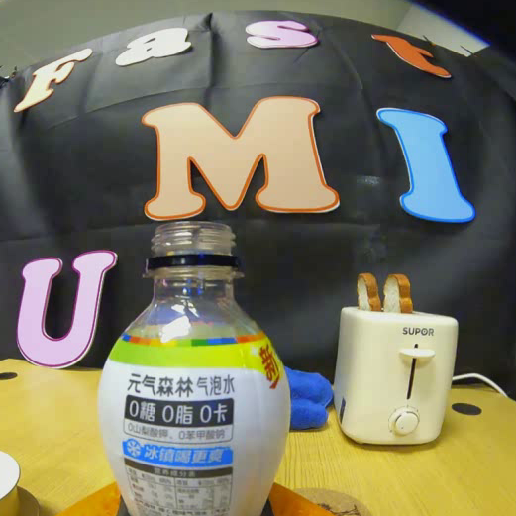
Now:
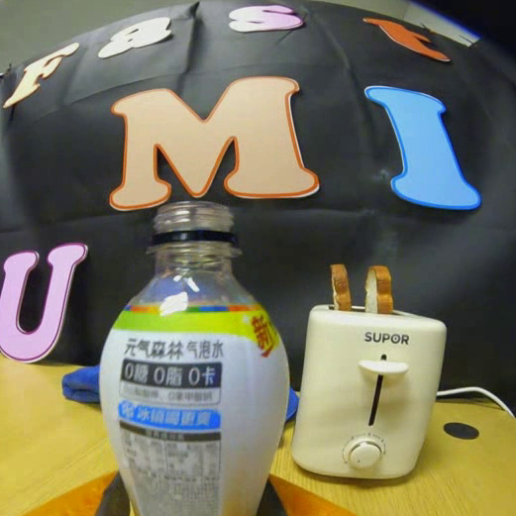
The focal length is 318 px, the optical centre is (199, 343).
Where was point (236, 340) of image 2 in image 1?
moved
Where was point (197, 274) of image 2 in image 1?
moved
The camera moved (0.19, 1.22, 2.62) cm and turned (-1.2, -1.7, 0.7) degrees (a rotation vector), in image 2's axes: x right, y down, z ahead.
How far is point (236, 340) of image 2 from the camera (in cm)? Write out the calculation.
Match in image 1: it moved, so can't triangulate
Depth ≈ 9.0 cm
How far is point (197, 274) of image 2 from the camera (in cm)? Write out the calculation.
Match in image 1: it moved, so can't triangulate
Depth ≈ 9.9 cm
